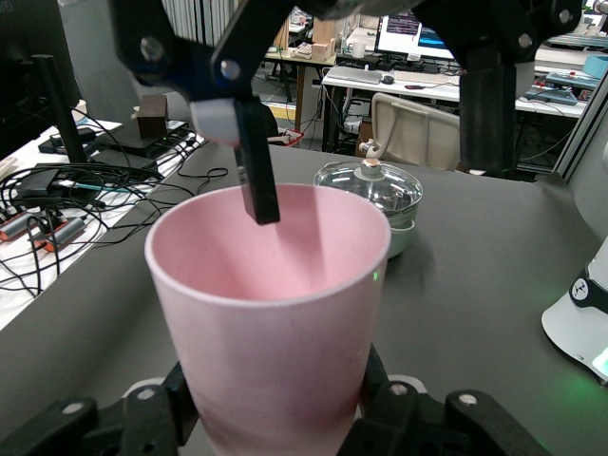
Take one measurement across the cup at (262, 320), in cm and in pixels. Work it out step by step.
Physical span ≈ 5.7 cm
Endpoints: (165, 320), (374, 320)
Span in the image = 374 − 165 = 209 px
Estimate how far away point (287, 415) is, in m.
0.101
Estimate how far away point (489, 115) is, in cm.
18.3
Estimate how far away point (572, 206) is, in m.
1.087
